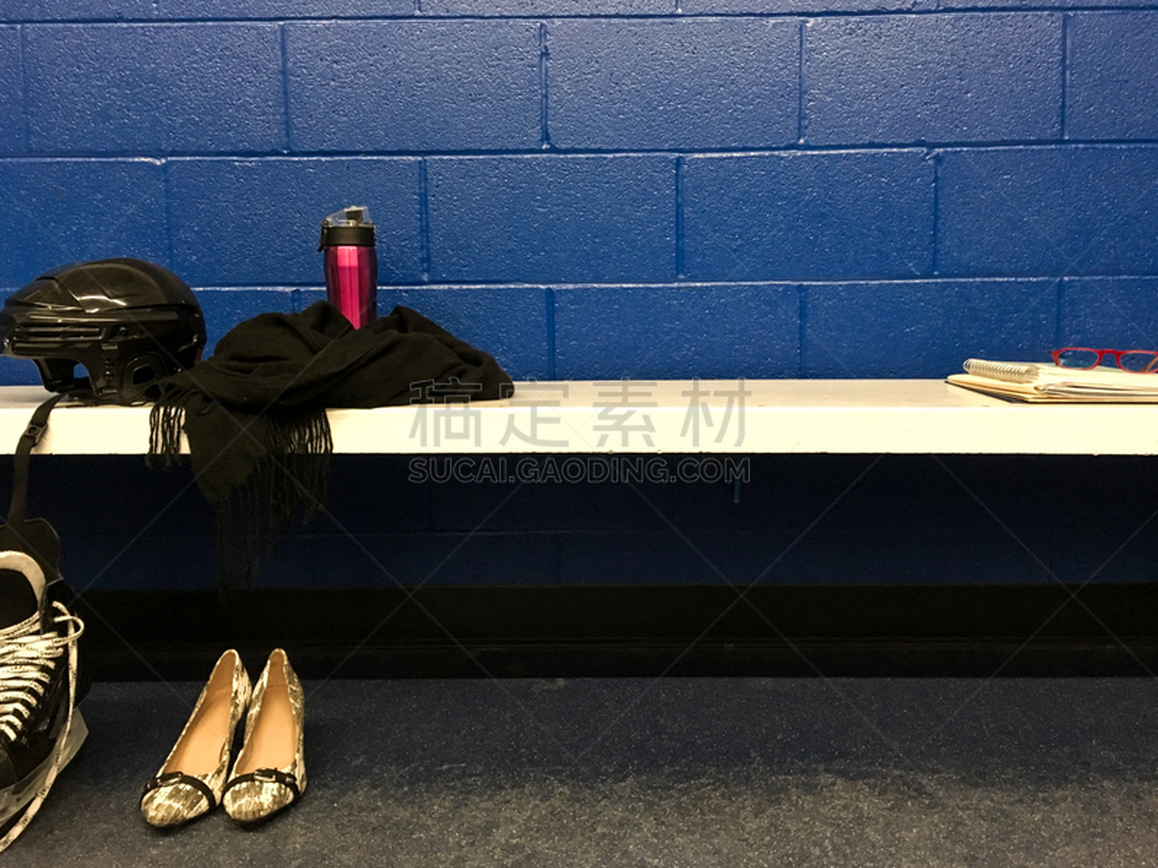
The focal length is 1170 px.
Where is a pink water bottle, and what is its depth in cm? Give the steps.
Pixel: (351, 264)
Edge pixels: (345, 209), (358, 327)
Apparent size = sqrt((358 - 345)^2 + (327 - 209)^2) = 119 px
Actual size: about 17.2 cm
Distance from the camera = focal length * actual size / apparent size = 1170 * 17.2 / 119 = 169.1 cm
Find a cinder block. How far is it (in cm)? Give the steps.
Pixel: (154, 88)
Edge pixels: (29, 86), (281, 88)
Apparent size = sqrt((281 - 29)^2 + (88 - 86)^2) = 252 px
Actual size: about 39.3 cm
Distance from the camera = focal length * actual size / apparent size = 1170 * 39.3 / 252 = 182.5 cm
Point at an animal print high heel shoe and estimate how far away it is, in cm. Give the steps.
Pixel: (200, 750)
Edge pixels: (164, 828), (241, 658)
Apparent size = sqrt((241 - 164)^2 + (828 - 658)^2) = 187 px
Actual size: about 24.3 cm
Distance from the camera = focal length * actual size / apparent size = 1170 * 24.3 / 187 = 152.0 cm
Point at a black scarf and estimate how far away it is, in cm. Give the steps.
Pixel: (288, 411)
Edge pixels: (164, 463), (445, 330)
Apparent size = sqrt((445 - 164)^2 + (463 - 330)^2) = 311 px
Actual size: about 38.0 cm
Distance from the camera = focal length * actual size / apparent size = 1170 * 38.0 / 311 = 143.0 cm
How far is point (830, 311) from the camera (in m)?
1.862
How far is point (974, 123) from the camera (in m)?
1.822
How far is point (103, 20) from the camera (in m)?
1.808
